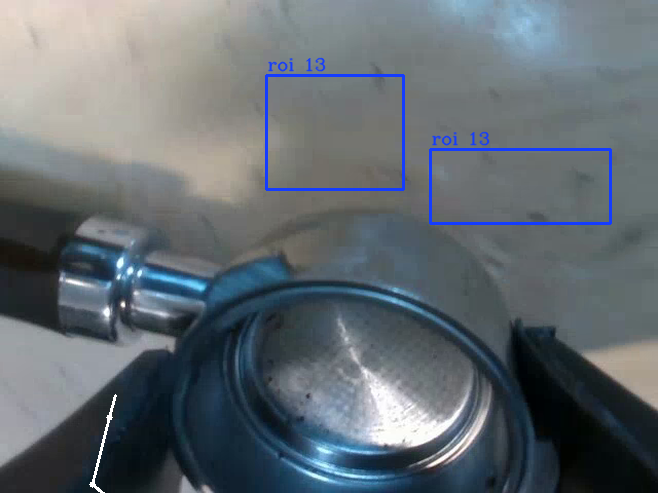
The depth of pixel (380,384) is 5 in.
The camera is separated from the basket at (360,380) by 5 in.
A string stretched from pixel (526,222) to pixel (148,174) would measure 3 in.
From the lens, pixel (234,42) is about 5 in away.
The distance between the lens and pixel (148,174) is 5 in.
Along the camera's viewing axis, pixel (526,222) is 5 in out.
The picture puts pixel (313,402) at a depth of 5 in.
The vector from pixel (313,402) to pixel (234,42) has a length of 3 in.
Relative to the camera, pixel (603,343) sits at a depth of 5 in.
